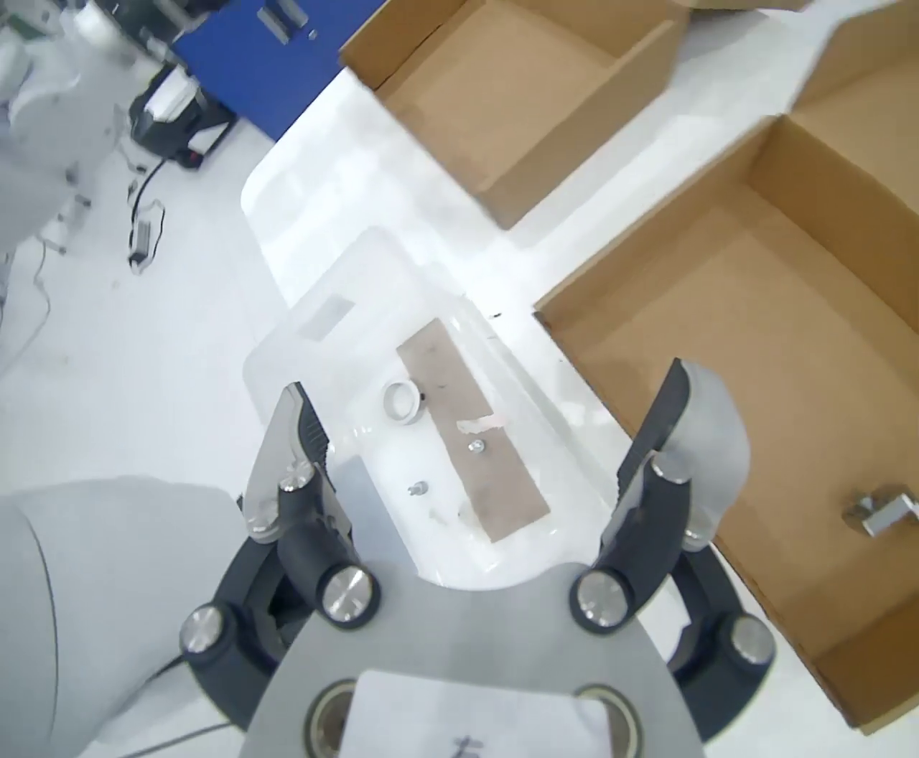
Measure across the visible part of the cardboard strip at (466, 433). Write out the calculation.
Physical size: about 21.3 cm
Endpoints: (411, 337), (521, 528)
Size in pixels = sqrt((521 - 411)^2 + (528 - 337)^2) = 220 px
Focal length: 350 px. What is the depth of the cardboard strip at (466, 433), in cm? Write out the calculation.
Depth = focal length * physical size / size in pixels = 350 * 21.3 / 220 = 33.9 cm
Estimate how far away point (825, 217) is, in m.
0.233
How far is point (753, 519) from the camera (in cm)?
23.8
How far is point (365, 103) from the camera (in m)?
0.459
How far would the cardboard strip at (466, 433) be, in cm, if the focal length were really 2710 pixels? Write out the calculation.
Depth = focal length * physical size / size in pixels = 2710 * 21.3 / 220 = 262.4 cm
